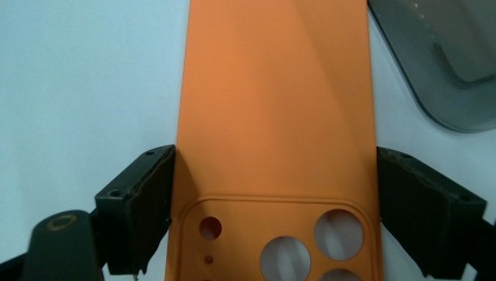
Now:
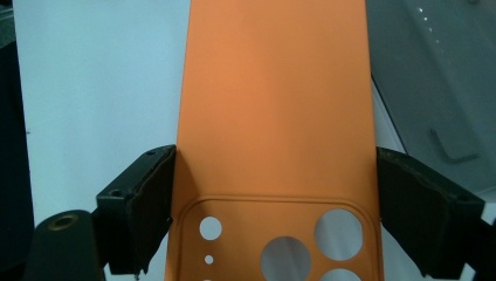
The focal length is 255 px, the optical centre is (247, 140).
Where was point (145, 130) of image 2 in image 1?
[57, 63]
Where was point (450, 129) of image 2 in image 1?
[460, 44]
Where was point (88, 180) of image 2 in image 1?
out of view
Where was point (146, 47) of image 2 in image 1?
out of view
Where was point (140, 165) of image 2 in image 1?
on the gripper
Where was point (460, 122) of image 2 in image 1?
[472, 35]
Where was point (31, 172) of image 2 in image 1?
out of view
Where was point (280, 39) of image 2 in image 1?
out of view
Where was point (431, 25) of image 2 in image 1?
out of view
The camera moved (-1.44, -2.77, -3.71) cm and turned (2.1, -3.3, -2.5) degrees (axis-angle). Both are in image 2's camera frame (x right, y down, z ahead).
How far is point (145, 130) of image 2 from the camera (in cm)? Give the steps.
Match in image 1: (57, 63)
Lens distortion: small
Corrected for the turn = (57, 63) rotated by (-2.1, 3.3, 2.5) degrees = (84, 68)
Disparity in y = 68 - 130 = -62 px
Pixels from centre = 68 - 140 = -72 px
Depth = (focal length * move down - pixels from centre * move ahead) / disparity = (255 * (-2.77) - (-72) * (-3.71)) / (-62) = (-706.35 - 267.12) / (-62) = -973.47 / (-62) = 15.7 cm
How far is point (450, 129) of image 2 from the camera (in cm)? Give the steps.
Match in image 1: (460, 44)
Lens distortion: small
Corrected for the turn = (460, 44) rotated by (-2.1, 3.3, 2.5) degrees = (487, 60)
Disparity in y = 60 - 129 = -69 px
Pixels from centre = 60 - 140 = -80 px
Depth = (focal length * move down - pixels from centre * move ahead) / disparity = (255 * (-2.77) - (-80) * (-3.71)) / (-69) = (-706.35 - 296.8) / (-69) = -1003.15 / (-69) = 14.5 cm
